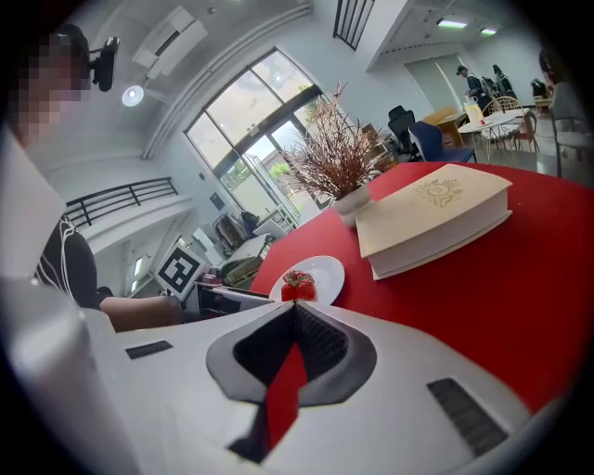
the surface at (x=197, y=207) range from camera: 3.50 m.
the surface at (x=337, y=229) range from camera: 0.37 m.
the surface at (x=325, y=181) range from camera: 0.28 m.
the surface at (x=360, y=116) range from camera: 2.32 m.
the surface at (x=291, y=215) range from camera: 3.74 m.
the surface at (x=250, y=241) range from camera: 3.18 m.
